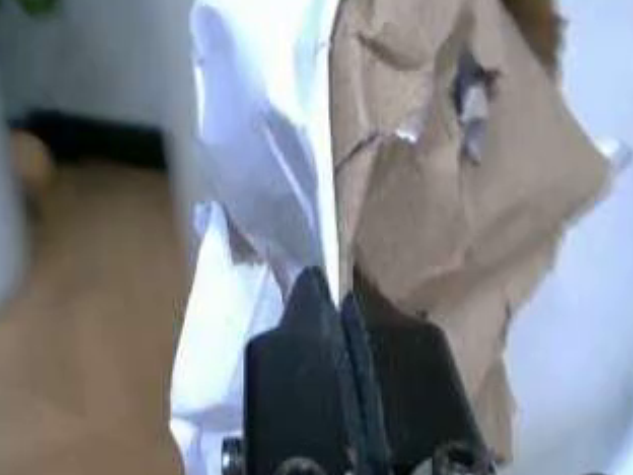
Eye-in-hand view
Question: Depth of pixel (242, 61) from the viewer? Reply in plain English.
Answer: Relative to the camera, pixel (242, 61) sits at a depth of 145 mm.

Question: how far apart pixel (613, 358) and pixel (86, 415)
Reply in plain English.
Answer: Pixel (86, 415) lies at a distance from pixel (613, 358) of about 582 mm.

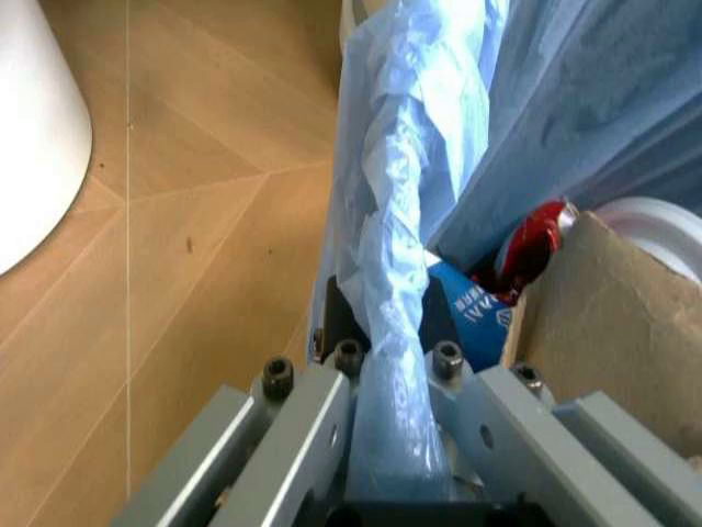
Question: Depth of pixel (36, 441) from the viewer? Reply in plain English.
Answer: Relative to the camera, pixel (36, 441) sits at a depth of 390 mm.

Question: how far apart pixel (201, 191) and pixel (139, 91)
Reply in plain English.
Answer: Pixel (139, 91) lies at a distance from pixel (201, 191) of about 196 mm.

